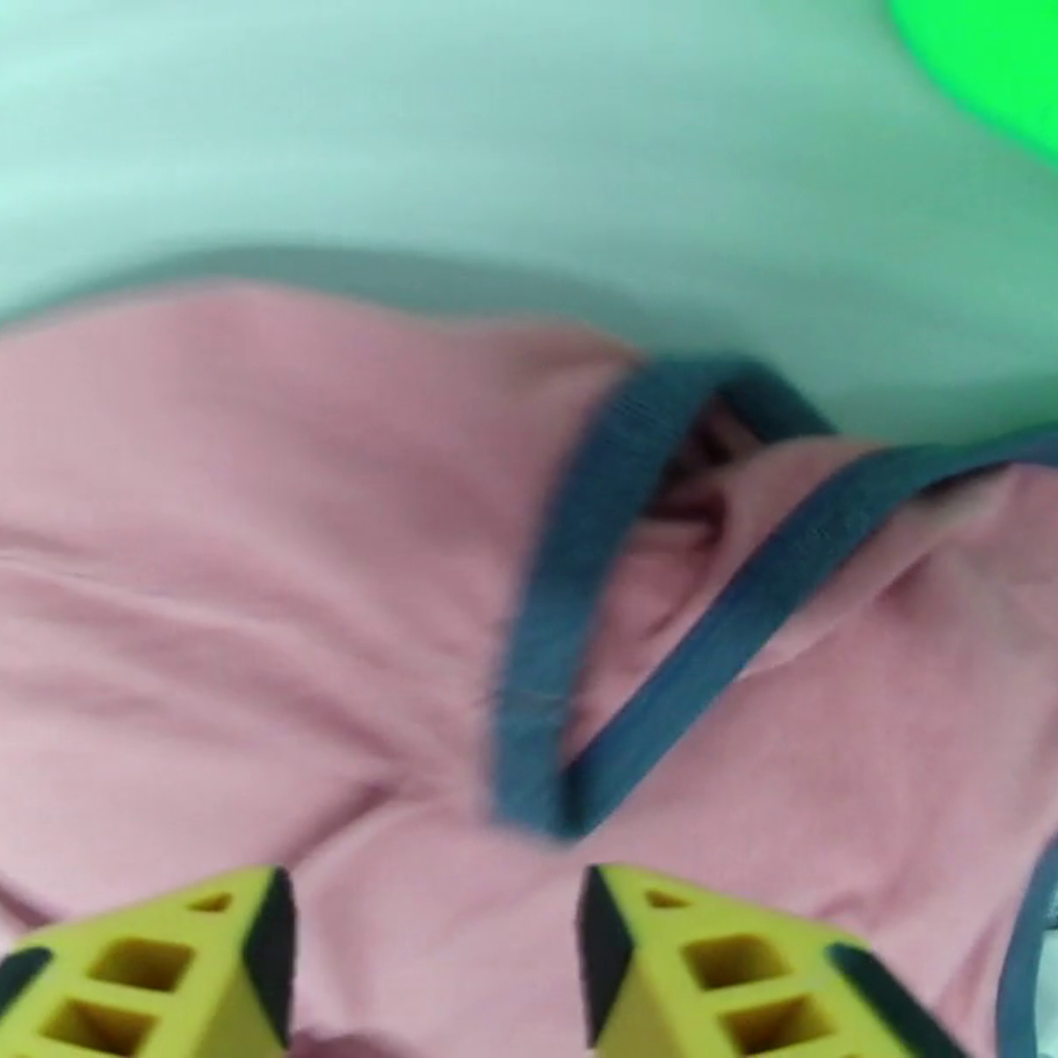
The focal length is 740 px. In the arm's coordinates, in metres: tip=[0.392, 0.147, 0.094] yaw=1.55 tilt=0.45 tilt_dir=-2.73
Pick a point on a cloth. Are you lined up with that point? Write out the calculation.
Cloth: pixel (141, 592)
Spot straight below the gripper: (523, 743)
Gap right in the image ≈ -0.102 m
Gap up in the image ≈ 0.030 m
Image right, in the arm's axes = (cos(yaw), sin(yaw)) = (cos(1.55), sin(1.55)) = (0.021, 1.000)
Image up, in the arm's axes = (-sin(yaw), cos(yaw)) = (-1.000, 0.021)
Move = gap right * image right + gap up * image up = -0.102 * (0.021, 1.000) + 0.030 * (-1.000, 0.021) = (-0.032, -0.101) m
Target = tip + move = (0.392, 0.147) + (-0.032, -0.101) = (0.360, 0.046) m
Length of the move = sqrt((-0.032)^2 + (-0.101)^2) = 0.106 m
Lined up (within 0.02 m)? 0.106 >= 0.02, so no
